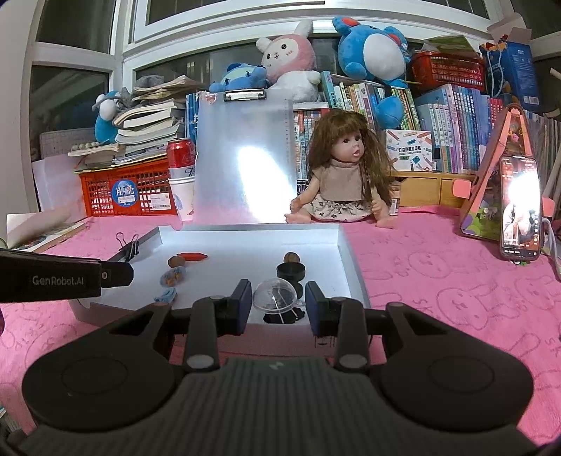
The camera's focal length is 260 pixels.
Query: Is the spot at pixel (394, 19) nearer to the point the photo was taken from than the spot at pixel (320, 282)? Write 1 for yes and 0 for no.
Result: 0
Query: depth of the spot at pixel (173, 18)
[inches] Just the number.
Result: 25.9
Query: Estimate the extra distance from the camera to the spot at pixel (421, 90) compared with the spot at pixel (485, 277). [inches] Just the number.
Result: 12.7
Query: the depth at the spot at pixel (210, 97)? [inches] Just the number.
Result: 22.2
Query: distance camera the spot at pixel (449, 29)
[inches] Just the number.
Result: 20.8
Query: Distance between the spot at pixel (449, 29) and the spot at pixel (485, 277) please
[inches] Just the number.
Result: 31.7
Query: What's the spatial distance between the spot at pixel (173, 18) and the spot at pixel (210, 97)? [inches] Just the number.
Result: 18.9
